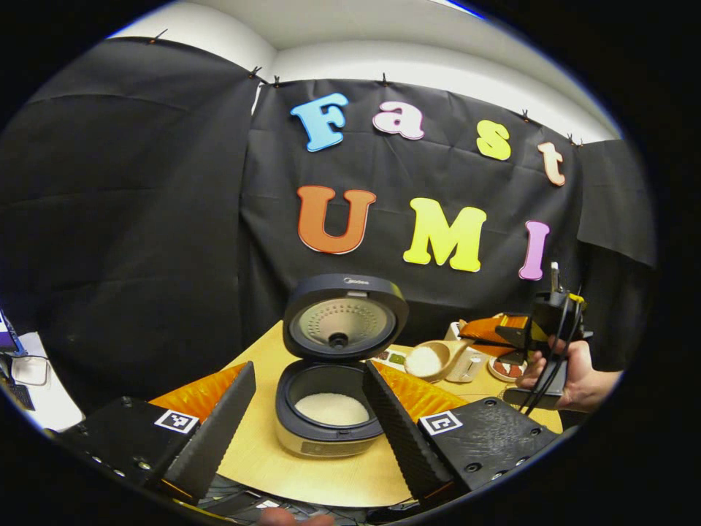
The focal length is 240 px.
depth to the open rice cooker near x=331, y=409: 16.8 inches
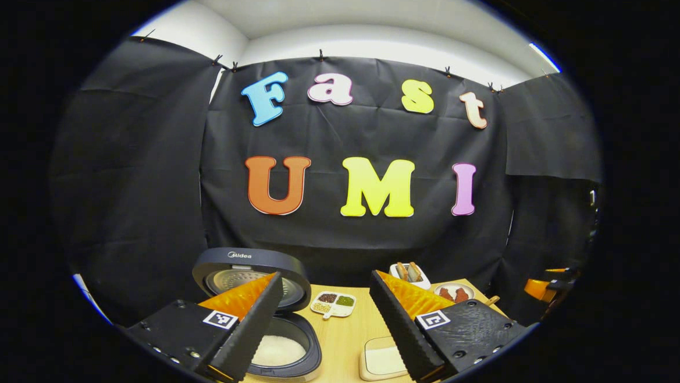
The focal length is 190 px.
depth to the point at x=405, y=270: 21.2 inches
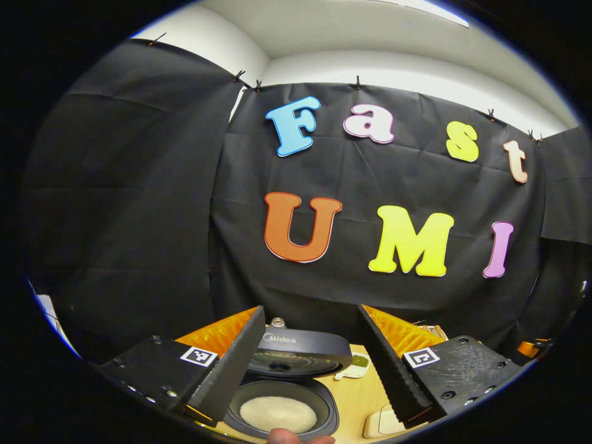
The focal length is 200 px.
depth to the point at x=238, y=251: 32.2 inches
